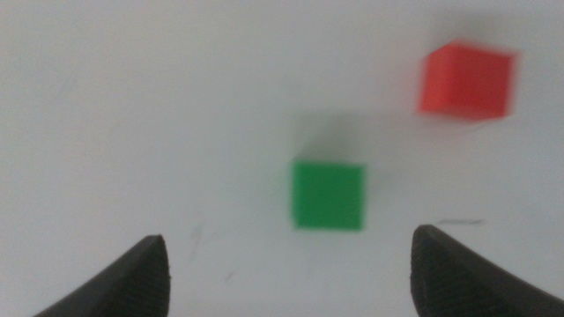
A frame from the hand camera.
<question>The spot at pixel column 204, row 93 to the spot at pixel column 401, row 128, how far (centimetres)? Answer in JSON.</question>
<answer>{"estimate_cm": 16.6}</answer>
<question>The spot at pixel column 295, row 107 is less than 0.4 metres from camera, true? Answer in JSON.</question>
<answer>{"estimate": true}</answer>
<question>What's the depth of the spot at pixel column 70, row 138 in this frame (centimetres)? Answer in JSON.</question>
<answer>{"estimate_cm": 31.5}</answer>
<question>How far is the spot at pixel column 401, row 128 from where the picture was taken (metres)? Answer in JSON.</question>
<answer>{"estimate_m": 0.335}</answer>
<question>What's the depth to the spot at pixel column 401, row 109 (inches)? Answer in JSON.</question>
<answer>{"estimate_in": 13.2}</answer>
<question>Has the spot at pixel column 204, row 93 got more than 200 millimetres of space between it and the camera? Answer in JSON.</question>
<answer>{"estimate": true}</answer>
